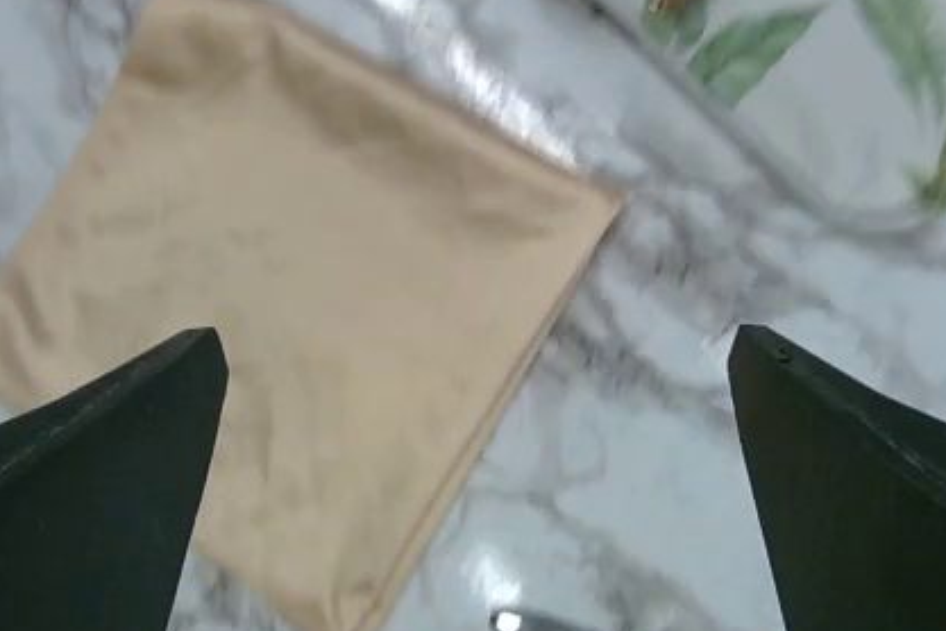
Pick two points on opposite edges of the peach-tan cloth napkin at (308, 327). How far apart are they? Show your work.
Real size: about 25.3 cm
Edges: (60, 185), (491, 432)
Size in pixels = sqrt((491 - 60)^2 + (432 - 185)^2) = 497 px
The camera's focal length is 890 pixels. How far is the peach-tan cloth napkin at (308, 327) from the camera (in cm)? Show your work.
Distance from the camera = focal length * real size / size in pixels = 890 * 25.3 / 497 = 45.3 cm
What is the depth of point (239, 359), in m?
0.434
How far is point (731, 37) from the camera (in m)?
0.414
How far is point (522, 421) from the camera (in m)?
0.415
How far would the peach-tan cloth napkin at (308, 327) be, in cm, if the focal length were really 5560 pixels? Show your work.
Distance from the camera = focal length * real size / size in pixels = 5560 * 25.3 / 497 = 283.0 cm
